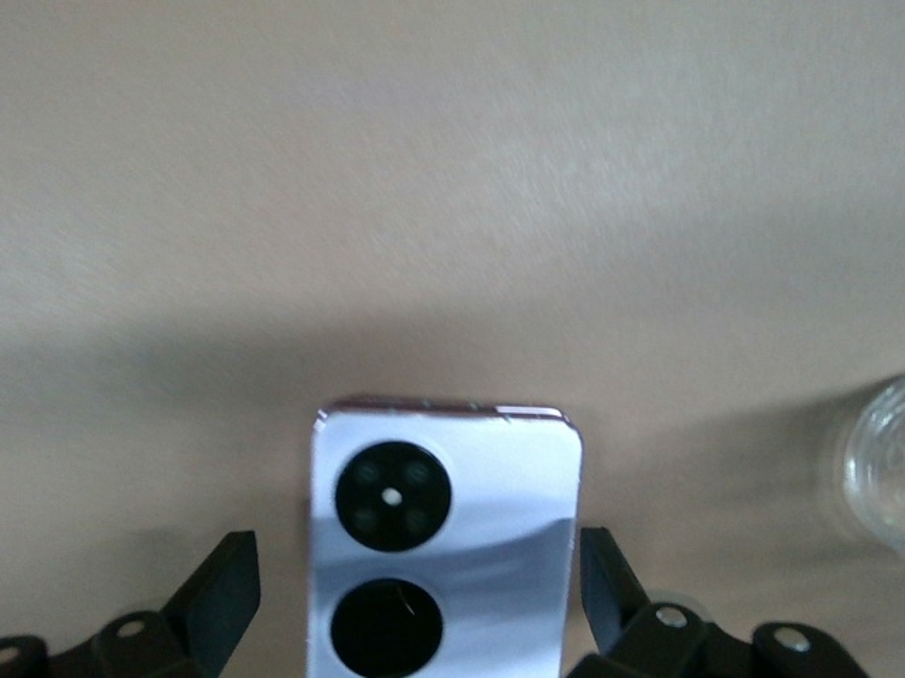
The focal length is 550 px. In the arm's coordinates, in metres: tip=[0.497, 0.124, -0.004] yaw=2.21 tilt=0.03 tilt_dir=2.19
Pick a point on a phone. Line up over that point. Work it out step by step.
Phone: pixel (444, 502)
Spot straight below the gripper: (419, 540)
Gap right in the image ≈ 0.008 m
Gap up in the image ≈ 0.019 m
Image right, in the arm's axes = (cos(yaw), sin(yaw)) = (cos(2.21), sin(2.21)) = (-0.597, 0.803)
Image up, in the arm's axes = (-sin(yaw), cos(yaw)) = (-0.803, -0.597)
Move = gap right × image right + gap up × image up = 0.008 × (-0.597, 0.803) + 0.019 × (-0.803, -0.597) = (-0.020, -0.005) m
Goal = tip + move = (0.497, 0.124) + (-0.020, -0.005) = (0.477, 0.119) m
Distance to move = √((-0.020)² + (-0.005)²) = 0.021 m
Lined up to begin with (within 0.02 m)? 0.021 ≥ 0.02, so no
